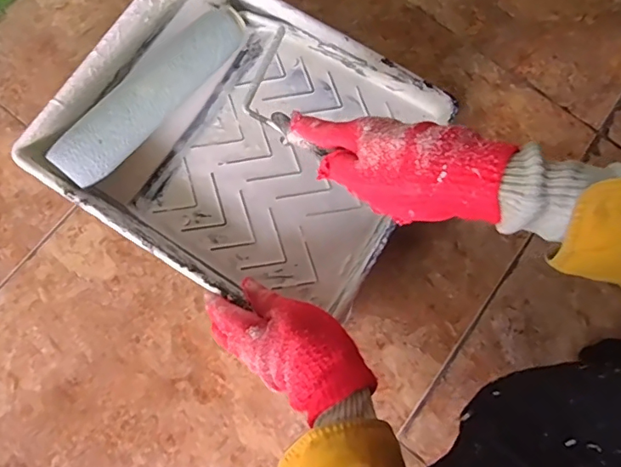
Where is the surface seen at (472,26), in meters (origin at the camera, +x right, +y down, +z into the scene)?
(0.198, -0.254, 0.573)

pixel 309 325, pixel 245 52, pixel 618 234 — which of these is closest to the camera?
pixel 618 234

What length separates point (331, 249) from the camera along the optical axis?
494mm

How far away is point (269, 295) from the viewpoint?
0.44 metres

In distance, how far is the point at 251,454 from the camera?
50.3 cm

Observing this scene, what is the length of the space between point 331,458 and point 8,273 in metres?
0.38

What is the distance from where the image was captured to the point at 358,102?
0.52 metres

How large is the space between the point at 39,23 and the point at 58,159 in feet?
0.75

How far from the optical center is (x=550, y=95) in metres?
0.56

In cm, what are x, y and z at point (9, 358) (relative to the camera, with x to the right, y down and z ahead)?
(-29.7, 11.9, 51.0)

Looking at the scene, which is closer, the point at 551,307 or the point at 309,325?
the point at 309,325

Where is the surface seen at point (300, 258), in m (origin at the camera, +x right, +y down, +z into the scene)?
(-0.010, 0.021, 0.494)

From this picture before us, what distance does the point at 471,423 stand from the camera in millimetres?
409

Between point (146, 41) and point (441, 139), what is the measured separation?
38.1cm

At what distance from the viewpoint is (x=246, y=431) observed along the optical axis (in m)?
0.51

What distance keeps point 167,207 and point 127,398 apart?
0.616 feet

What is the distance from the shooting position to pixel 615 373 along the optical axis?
0.31 metres

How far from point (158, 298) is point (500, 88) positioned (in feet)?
1.47

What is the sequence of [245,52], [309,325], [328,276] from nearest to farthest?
[309,325] → [328,276] → [245,52]

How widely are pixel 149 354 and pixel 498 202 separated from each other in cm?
37.1

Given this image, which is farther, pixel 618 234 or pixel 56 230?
pixel 56 230

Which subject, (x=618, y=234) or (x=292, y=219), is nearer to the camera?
(x=618, y=234)

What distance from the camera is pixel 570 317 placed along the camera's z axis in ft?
1.74
